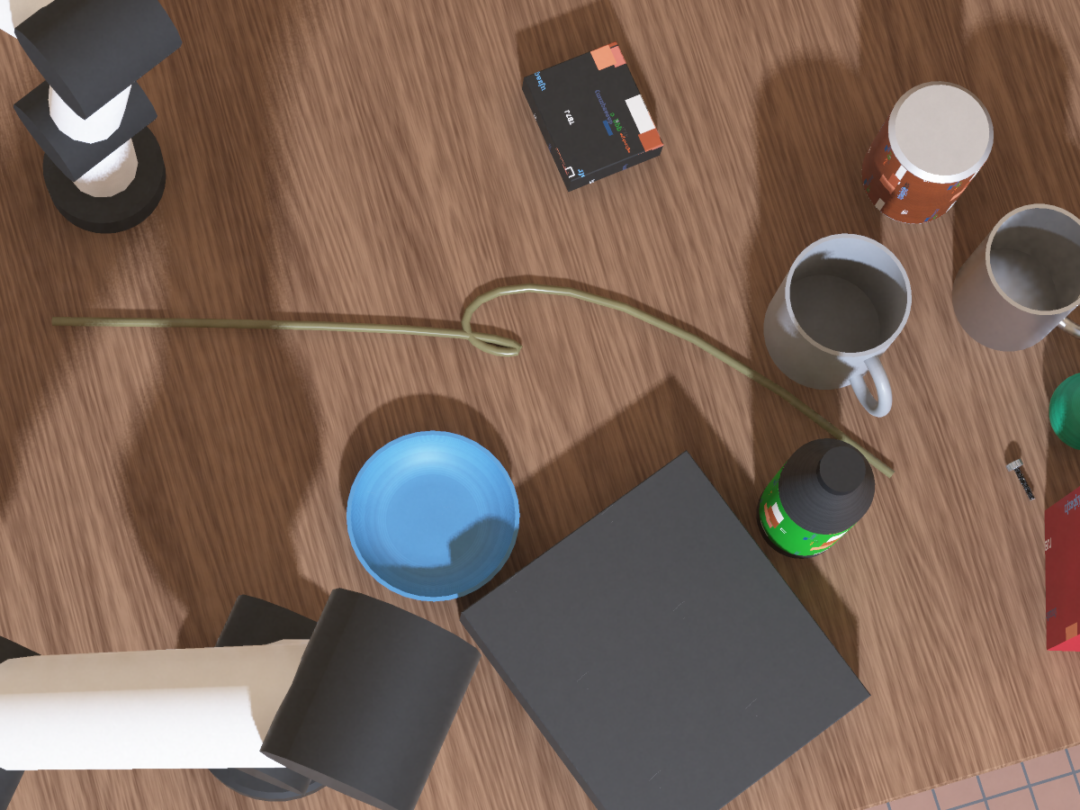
Prompt: Let me know the depth of the bowl at (433, 516).
Response: 1.88 m.

Prompt: Tell me how far into the scene the can at (927, 152) sits, measured from the camera.
Response: 1.85 m.

Prompt: Checking: how far is the bottle at (815, 498) from my camera right now?
Response: 1.75 m.

Prompt: Which one is deeper in the image, the spot at pixel (904, 805) or the spot at pixel (163, 0)?
Response: The spot at pixel (904, 805).

Prompt: Depth estimate for the spot at pixel (997, 278), please.
Response: 1.94 m.

Prompt: If I'm looking through this camera, how far away is the bolt at (1021, 477)?
Response: 1.91 m.

